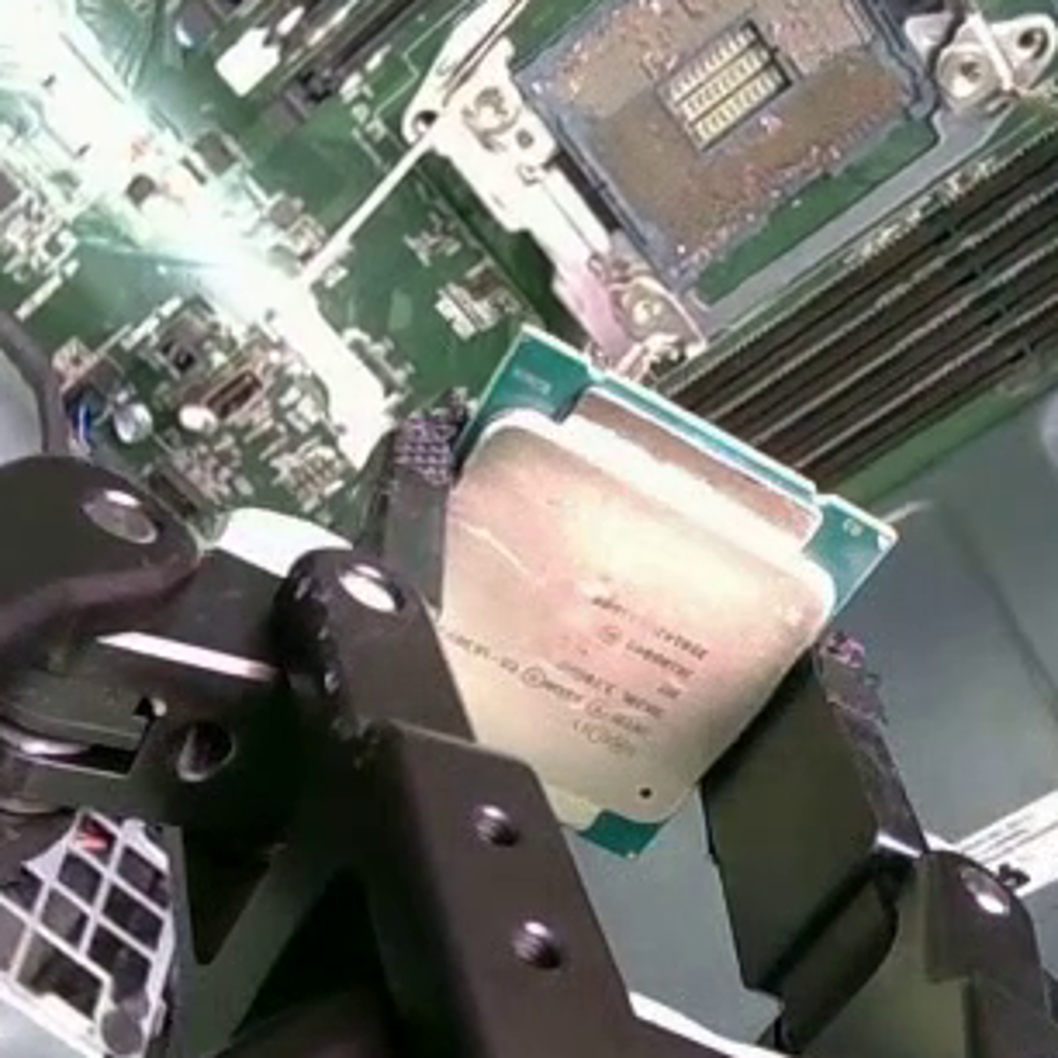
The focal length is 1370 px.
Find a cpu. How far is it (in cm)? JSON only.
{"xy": [641, 637], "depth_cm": 14.8}
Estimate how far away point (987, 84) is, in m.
0.242
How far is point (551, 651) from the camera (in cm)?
14.9
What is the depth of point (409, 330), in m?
0.276
